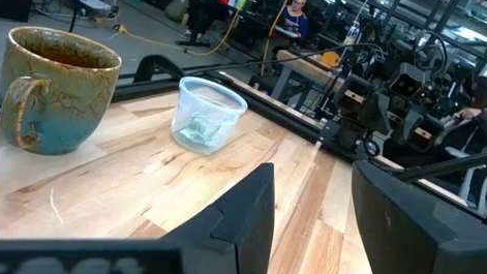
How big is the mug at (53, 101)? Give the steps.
Actual size ~ 13.6 cm
Edge pixels: (42, 153), (68, 34)
Size in pixels = sqrt((68 - 42)**2 + (153 - 34)**2) = 122 px
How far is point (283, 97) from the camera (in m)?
2.288
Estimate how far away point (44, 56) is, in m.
0.356
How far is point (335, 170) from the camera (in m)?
0.688
